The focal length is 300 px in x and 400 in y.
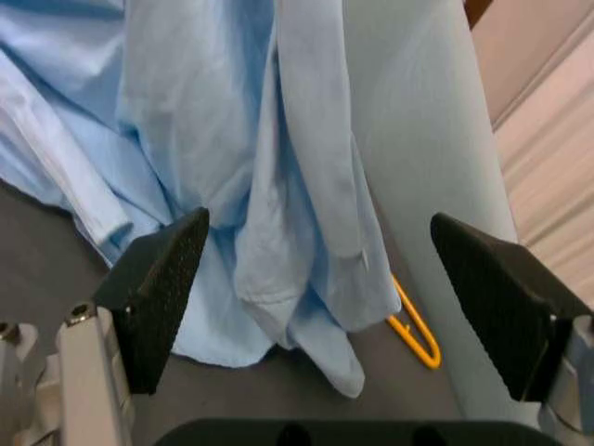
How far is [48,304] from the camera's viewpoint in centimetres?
24.6

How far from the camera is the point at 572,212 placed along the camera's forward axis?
877mm

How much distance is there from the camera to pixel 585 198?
85.5 cm

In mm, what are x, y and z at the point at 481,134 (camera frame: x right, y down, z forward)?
(327, -120, 522)

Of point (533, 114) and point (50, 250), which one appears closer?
point (50, 250)

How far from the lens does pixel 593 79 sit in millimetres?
909

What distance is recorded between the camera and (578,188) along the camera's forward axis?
0.877m

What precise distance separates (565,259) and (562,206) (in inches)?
4.66

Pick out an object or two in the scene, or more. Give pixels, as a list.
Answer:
- orange hanger (415, 329)
- shirt (213, 139)

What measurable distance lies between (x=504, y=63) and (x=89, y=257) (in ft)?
3.771

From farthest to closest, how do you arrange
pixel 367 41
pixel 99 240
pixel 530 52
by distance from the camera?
pixel 530 52 > pixel 367 41 > pixel 99 240

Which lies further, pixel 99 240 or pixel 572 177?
pixel 572 177

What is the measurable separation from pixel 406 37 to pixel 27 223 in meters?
0.715

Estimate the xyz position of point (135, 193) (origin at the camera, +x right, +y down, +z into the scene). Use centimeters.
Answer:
(-15.3, -2.3, 28.7)

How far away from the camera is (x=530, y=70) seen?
0.967m

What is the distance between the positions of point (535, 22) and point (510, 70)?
10.6 cm

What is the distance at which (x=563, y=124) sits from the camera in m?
0.919

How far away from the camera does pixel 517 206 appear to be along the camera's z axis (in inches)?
38.37
